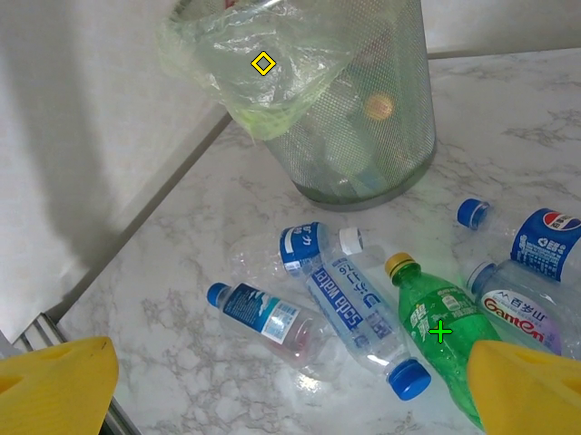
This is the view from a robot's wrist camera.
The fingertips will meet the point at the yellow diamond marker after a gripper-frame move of 2.6cm left, 6.7cm up and 26.2cm forward.
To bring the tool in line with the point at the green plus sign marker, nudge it right.
